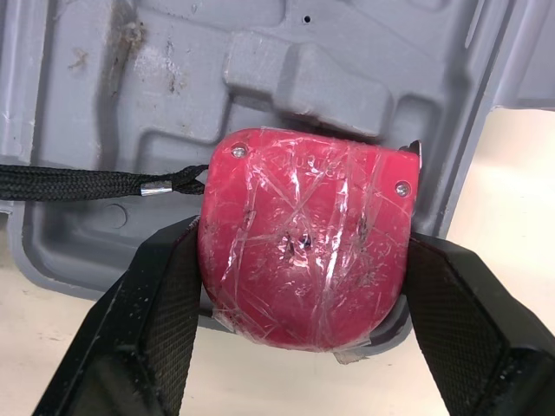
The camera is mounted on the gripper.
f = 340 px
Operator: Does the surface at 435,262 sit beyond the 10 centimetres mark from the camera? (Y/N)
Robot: N
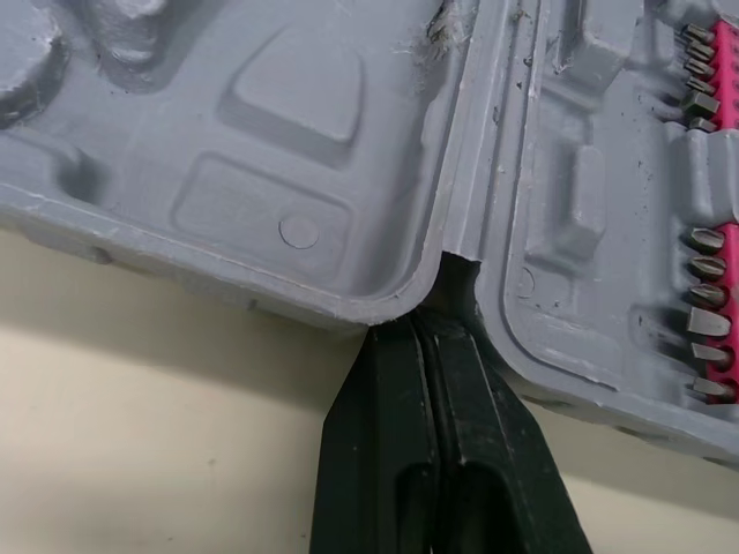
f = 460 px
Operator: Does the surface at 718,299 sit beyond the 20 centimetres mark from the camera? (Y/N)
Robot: N
